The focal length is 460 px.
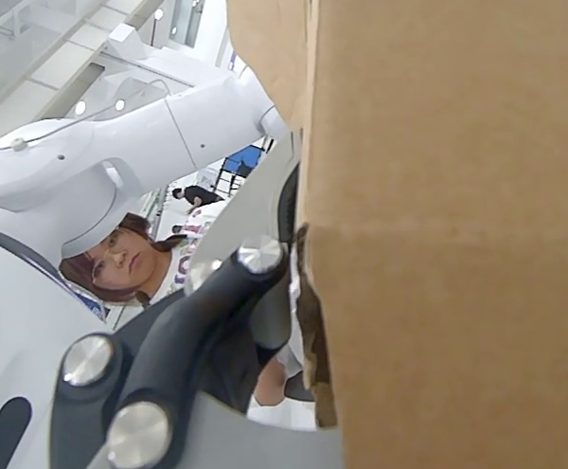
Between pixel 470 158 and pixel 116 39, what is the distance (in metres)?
6.798

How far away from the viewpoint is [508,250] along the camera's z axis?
6.1 centimetres

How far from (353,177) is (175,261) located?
1.109 m

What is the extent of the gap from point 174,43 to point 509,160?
706.9 centimetres

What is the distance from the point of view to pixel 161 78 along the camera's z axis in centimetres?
608.0

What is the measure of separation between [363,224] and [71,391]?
5.2cm

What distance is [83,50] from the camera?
5.757m

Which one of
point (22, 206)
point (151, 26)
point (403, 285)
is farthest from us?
point (151, 26)

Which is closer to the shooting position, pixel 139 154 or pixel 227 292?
pixel 227 292

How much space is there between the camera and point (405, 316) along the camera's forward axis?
0.204 ft

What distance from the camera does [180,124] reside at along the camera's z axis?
501 millimetres

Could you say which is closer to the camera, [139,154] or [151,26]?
[139,154]

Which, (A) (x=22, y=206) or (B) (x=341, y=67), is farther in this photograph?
(A) (x=22, y=206)

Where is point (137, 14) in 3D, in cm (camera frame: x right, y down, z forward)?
(-216.5, -309.3, 607.8)

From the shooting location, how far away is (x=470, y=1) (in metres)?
0.094

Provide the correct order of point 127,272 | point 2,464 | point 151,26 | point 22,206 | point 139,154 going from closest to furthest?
point 2,464 < point 22,206 < point 139,154 < point 127,272 < point 151,26

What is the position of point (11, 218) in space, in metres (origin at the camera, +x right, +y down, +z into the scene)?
(-0.254, -0.016, 0.439)

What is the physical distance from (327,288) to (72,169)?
0.458 m

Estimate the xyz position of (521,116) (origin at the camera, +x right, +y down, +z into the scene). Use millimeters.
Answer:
(42, -20, 74)

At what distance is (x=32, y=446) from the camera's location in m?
0.340

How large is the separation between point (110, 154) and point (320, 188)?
46.7 centimetres

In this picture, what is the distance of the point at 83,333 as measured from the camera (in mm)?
399

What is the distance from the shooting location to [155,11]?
244.60 inches
